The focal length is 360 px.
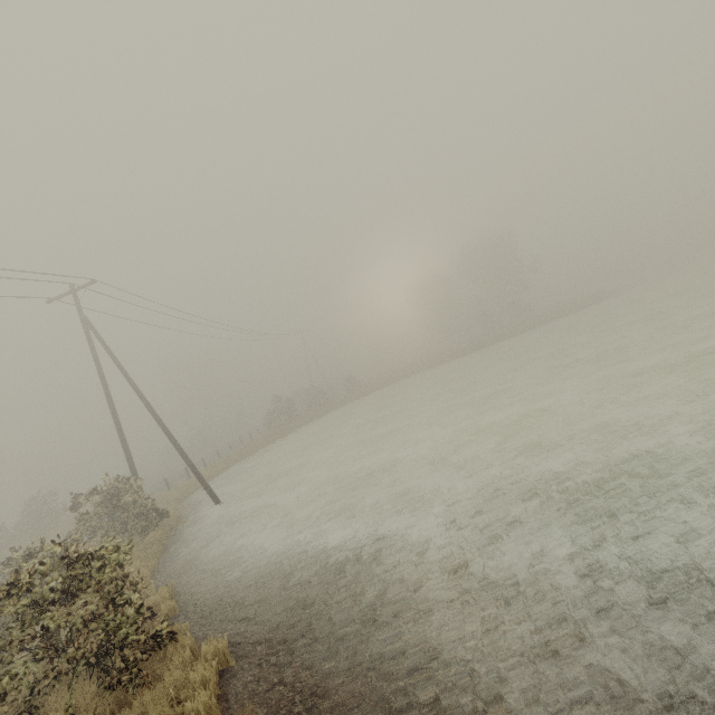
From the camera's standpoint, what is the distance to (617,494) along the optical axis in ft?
19.8

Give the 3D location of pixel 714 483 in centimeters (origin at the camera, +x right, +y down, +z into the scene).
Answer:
(541, 191, 542)

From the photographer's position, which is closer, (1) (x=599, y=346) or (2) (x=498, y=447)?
(2) (x=498, y=447)

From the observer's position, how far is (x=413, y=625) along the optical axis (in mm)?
4828

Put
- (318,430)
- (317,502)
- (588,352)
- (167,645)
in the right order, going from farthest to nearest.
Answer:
(318,430) > (588,352) > (317,502) > (167,645)

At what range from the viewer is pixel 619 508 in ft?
18.5

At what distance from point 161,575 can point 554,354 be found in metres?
21.7

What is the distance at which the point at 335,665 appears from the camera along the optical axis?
4.64 metres

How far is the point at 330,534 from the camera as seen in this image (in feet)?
28.7

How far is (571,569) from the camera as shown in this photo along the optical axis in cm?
478

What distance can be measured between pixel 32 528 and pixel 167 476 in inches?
415

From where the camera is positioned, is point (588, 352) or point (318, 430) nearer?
point (588, 352)

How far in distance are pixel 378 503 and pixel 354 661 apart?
504 cm

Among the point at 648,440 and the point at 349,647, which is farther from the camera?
the point at 648,440

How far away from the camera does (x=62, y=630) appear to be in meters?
7.82

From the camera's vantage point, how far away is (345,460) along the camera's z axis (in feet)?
52.1

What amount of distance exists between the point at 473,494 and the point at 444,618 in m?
3.59

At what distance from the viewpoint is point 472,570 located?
548 cm

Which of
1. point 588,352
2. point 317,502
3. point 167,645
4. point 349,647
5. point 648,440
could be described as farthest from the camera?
point 588,352

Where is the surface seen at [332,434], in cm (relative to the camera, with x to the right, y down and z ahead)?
(-174, 530, 2478)

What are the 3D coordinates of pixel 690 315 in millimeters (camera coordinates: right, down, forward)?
(16412, -2062, 17594)
